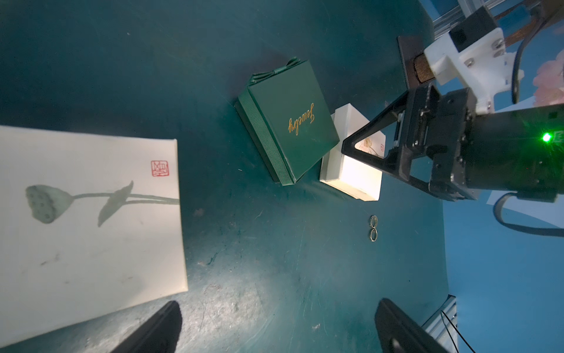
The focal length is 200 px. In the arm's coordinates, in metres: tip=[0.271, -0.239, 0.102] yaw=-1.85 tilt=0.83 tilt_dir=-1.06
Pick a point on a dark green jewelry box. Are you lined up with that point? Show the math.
Dark green jewelry box: at (280, 106)
Going straight down, the gripper lands at: (214, 259)
Error right in the picture ≈ 0.041 m
Error up in the picture ≈ 0.122 m
Picture right, in the arm's axes = (cos(yaw), sin(yaw)) = (cos(-1.85), sin(-1.85)) = (-0.276, -0.961)
Picture up, in the arm's axes = (-sin(yaw), cos(yaw)) = (0.961, -0.276)
Move = error right · picture right + error up · picture up = 0.041 · (-0.276, -0.961) + 0.122 · (0.961, -0.276) = (0.106, -0.073) m
New position = tip + move = (0.271, -0.239) + (0.106, -0.073) = (0.377, -0.312) m
Distance to move = √(0.106² + (-0.073)²) = 0.129 m
Lined up (within 0.02 m)? 0.129 ≥ 0.02, so no
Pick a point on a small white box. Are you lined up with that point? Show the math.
Small white box: at (345, 173)
Going straight down, the gripper lands at: (214, 259)
Error right in the picture ≈ 0.131 m
Error up in the picture ≈ 0.075 m
Picture right, in the arm's axes = (cos(yaw), sin(yaw)) = (cos(-1.85), sin(-1.85)) = (-0.276, -0.961)
Picture up, in the arm's axes = (-sin(yaw), cos(yaw)) = (0.961, -0.276)
Move = error right · picture right + error up · picture up = 0.131 · (-0.276, -0.961) + 0.075 · (0.961, -0.276) = (0.036, -0.147) m
New position = tip + move = (0.271, -0.239) + (0.036, -0.147) = (0.307, -0.386) m
Distance to move = √(0.036² + (-0.147)²) = 0.151 m
Lined up (within 0.02 m)? 0.151 ≥ 0.02, so no
